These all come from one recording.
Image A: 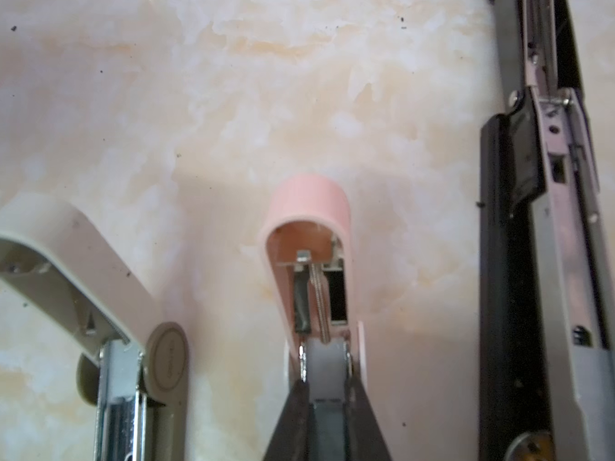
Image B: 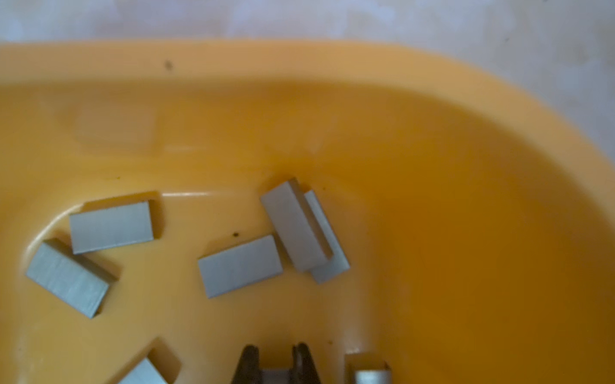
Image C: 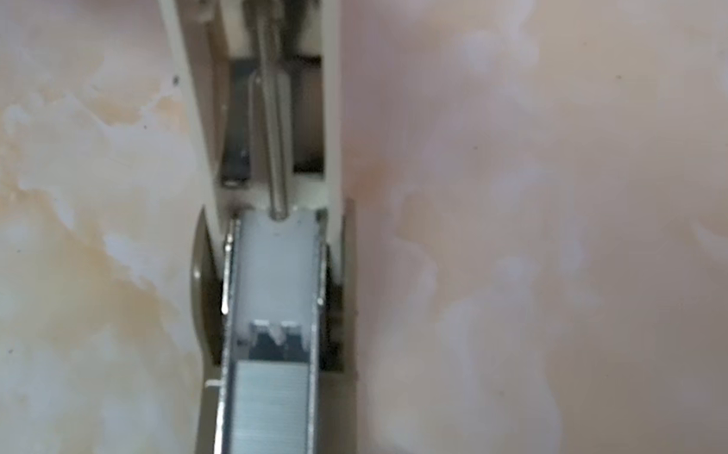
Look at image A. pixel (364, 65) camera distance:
6.5in
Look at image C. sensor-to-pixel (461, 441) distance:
4.3in
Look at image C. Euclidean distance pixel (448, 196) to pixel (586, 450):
1.9in
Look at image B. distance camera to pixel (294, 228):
3.7in
